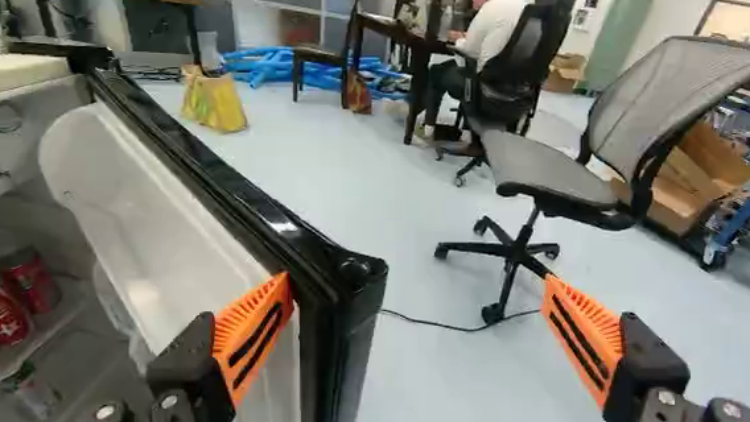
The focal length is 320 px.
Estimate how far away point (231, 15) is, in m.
2.91
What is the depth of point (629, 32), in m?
5.48
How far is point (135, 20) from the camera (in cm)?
246.7
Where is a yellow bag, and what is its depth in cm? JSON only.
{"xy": [214, 103], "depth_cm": 195.6}
